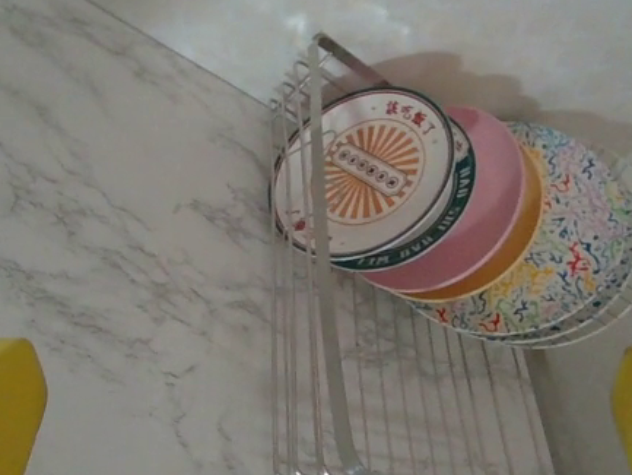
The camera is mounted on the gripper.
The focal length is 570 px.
Suppose two copies of the pink plate near 492,198 slid sideways at the same speed in opposite directions. Which way, right or left, is the one that exits the photo first going? Right.
With sorted(objs, key=lambda o: o.x), would the pink plate near 492,198 appear after or before a detection at the image's centre column? After.
